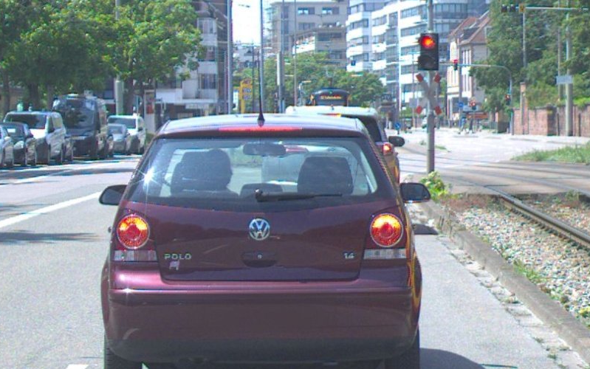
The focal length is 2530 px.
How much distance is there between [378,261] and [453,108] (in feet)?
124

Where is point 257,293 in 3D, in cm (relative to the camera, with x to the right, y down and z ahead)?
(-18, 52, 1209)

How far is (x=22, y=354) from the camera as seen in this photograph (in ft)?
51.1

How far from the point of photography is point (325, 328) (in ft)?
39.4

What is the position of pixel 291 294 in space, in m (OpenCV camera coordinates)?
(-0.02, 0.52, 12.04)

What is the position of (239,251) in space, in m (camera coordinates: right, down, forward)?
(-0.26, 0.32, 12.13)

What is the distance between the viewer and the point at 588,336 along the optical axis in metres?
16.4

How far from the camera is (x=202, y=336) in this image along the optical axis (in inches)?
478

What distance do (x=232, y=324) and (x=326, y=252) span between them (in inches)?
22.3

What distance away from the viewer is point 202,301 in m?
12.1

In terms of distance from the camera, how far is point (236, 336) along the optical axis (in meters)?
12.1

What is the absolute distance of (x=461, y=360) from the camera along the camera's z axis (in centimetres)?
1518

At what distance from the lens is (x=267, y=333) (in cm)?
1205

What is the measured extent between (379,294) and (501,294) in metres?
8.83

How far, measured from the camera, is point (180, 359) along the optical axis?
12105mm
